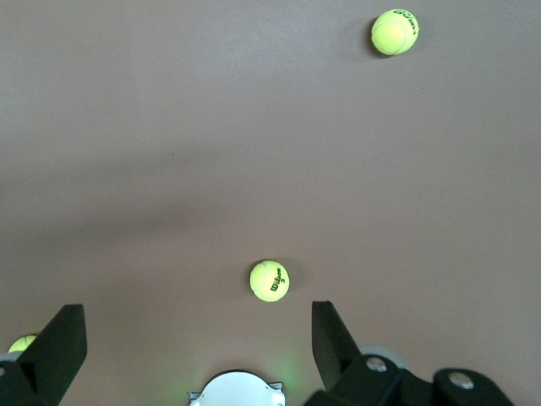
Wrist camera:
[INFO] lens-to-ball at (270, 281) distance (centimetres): 64.9
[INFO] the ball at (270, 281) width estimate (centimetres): 6.8
